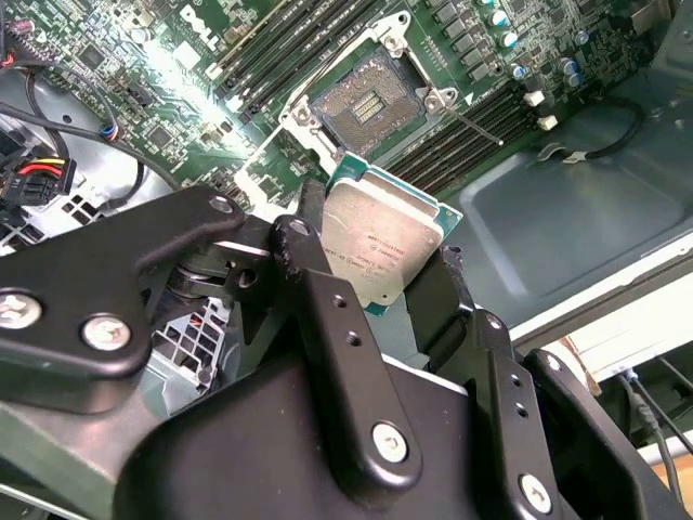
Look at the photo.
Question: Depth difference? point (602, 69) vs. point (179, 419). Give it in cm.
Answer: 21.5 centimeters.

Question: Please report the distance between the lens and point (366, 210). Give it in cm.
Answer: 14.0 centimeters.

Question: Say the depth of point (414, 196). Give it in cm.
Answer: 14.0 centimeters.

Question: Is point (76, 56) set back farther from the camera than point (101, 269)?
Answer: Yes.

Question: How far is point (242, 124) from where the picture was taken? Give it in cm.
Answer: 28.6 centimeters.

